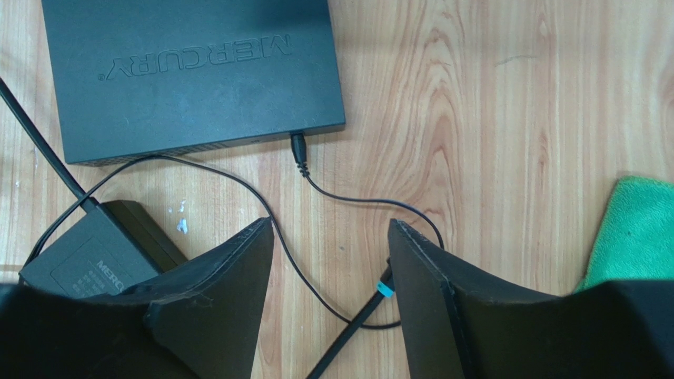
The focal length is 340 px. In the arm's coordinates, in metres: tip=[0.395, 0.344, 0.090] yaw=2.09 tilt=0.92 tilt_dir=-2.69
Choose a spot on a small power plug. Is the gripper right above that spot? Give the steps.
Small power plug: at (298, 148)
Where the gripper would land: (323, 219)
Offset right in the picture ~ -0.015 m
Offset up in the picture ~ 0.043 m
Picture right, in the arm's axes = (cos(yaw), sin(yaw)) = (cos(2.09), sin(2.09)) = (-0.496, 0.868)
Picture up, in the arm's axes = (-sin(yaw), cos(yaw)) = (-0.868, -0.496)
Move = offset right * picture right + offset up * picture up = -0.015 * (-0.496, 0.868) + 0.043 * (-0.868, -0.496) = (-0.030, -0.034) m
Goal = tip + move = (0.395, 0.344) + (-0.030, -0.034) = (0.365, 0.310) m
Distance to move = sqrt((-0.030)**2 + (-0.034)**2) = 0.045 m
Lined up (within 0.02 m)? 0.045 >= 0.02, so no
